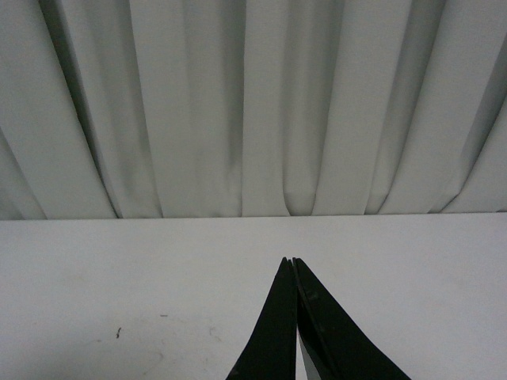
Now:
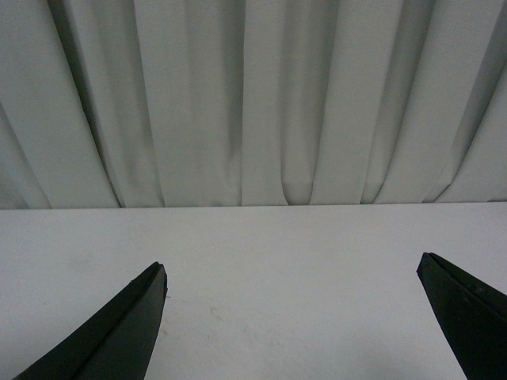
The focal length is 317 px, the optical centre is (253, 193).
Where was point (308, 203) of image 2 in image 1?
[311, 213]
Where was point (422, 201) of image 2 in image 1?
[428, 212]
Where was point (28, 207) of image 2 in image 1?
[23, 217]
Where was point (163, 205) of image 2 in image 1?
[161, 216]
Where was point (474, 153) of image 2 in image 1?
[484, 163]
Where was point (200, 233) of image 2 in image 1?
[199, 245]
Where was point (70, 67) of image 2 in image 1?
[64, 75]
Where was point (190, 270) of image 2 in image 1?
[188, 285]
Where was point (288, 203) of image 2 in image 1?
[290, 214]
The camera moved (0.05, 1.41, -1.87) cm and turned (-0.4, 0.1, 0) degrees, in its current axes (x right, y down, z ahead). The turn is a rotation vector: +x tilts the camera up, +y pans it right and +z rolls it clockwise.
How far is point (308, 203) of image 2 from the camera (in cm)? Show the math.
Same point in image 1: (311, 213)
Lens distortion: small
With the camera's turn undone = (311, 213) rotated by (0.4, -0.1, 0) degrees = (310, 211)
Parallax in y = 211 - 203 = 8 px, too small to triangulate
Estimated depth ≈ 60.9 cm
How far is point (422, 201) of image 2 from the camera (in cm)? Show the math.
Same point in image 1: (428, 212)
Lens distortion: small
With the camera's turn undone = (428, 212) rotated by (0.4, -0.1, 0) degrees = (427, 210)
Parallax in y = 210 - 201 = 9 px, too small to triangulate
Estimated depth ≈ 61.7 cm
